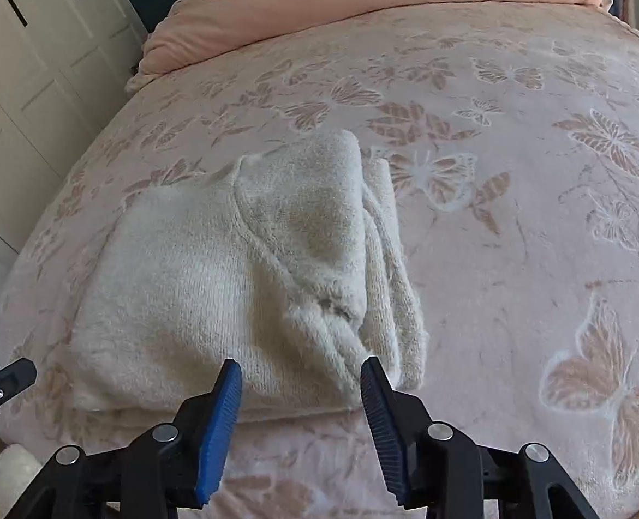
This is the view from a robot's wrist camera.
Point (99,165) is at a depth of 57 cm.
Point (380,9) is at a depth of 76 cm.
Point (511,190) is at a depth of 27 cm.
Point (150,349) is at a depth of 18 cm.
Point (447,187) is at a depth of 29 cm.
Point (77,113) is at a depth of 119 cm.
